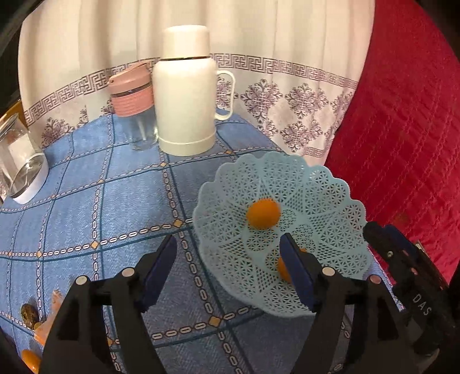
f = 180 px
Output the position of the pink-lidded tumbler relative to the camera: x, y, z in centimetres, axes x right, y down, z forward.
(-16.5, -17.1, 22.7)
